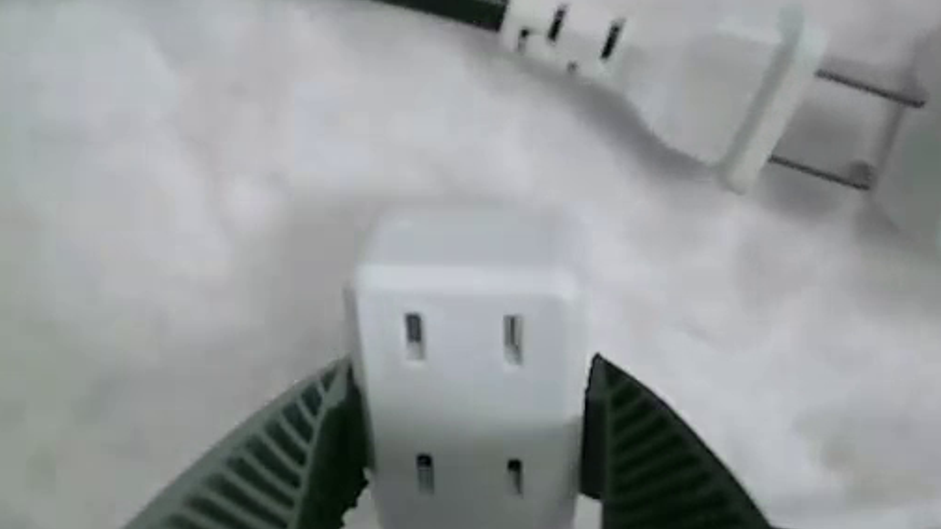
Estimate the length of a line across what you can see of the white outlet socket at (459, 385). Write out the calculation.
True size ≈ 2.9 cm
Endpoints: (363, 391), (586, 378)
Size in the image = √((586 − 363)² + (391 − 378)²) = 223 px
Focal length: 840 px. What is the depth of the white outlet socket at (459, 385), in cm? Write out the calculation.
Distance = focal length × true size / size in the image = 840 × 2.9 / 223 = 10.9 cm
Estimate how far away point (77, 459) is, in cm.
14.9
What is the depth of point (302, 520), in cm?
9.3
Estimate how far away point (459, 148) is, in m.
0.125
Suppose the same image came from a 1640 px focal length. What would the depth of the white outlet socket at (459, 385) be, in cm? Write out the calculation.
Distance = focal length × true size / size in the image = 1640 × 2.9 / 223 = 21.3 cm
